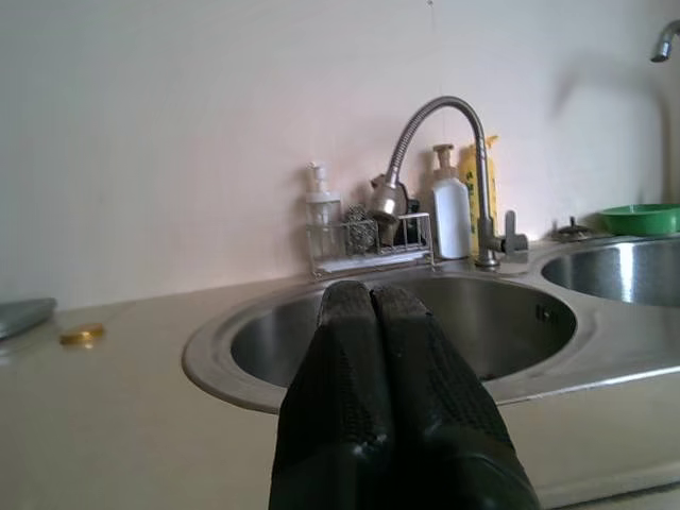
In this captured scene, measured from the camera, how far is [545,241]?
76.6cm

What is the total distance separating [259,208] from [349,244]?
6.33 inches

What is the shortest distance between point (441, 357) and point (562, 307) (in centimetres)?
45.2

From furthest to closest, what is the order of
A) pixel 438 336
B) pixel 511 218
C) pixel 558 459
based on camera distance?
pixel 511 218
pixel 558 459
pixel 438 336

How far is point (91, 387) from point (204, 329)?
13.9 centimetres

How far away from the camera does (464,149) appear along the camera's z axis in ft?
2.415

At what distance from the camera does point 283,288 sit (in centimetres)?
66.1

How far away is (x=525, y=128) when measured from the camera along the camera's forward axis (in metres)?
0.760

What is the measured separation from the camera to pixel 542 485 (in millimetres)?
194

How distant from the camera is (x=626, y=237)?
2.380ft

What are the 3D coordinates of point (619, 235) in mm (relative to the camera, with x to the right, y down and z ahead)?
(483, -30, 742)

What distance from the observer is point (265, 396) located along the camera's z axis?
32.6 centimetres

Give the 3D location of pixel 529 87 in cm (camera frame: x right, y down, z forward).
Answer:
(33.2, -29.2, 75.7)

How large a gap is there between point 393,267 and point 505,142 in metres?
0.305

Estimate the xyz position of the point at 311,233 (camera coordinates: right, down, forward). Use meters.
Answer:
(-0.048, -0.031, 0.687)

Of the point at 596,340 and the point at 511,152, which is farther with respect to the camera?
the point at 511,152

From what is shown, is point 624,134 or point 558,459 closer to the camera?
point 558,459

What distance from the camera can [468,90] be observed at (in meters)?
0.735

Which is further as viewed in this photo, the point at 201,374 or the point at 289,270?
the point at 289,270

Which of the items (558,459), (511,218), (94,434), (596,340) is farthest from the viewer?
(511,218)

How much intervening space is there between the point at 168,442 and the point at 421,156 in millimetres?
595

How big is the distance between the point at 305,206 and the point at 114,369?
393 mm

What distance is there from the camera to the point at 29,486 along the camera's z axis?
24.8cm
